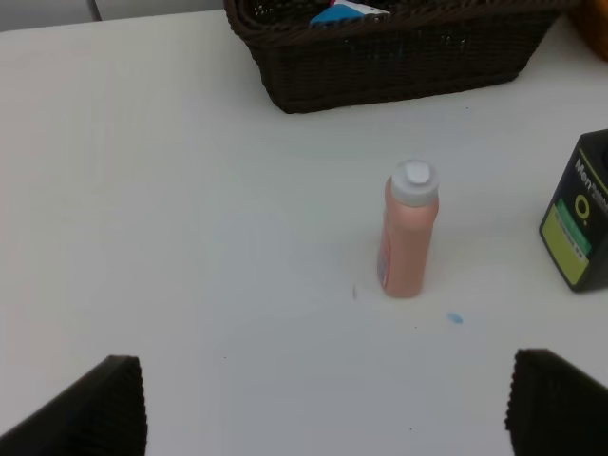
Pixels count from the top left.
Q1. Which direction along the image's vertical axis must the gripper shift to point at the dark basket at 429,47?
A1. Up

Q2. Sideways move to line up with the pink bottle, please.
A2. 58 millimetres right

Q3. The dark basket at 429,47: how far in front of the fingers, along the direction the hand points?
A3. 416 millimetres

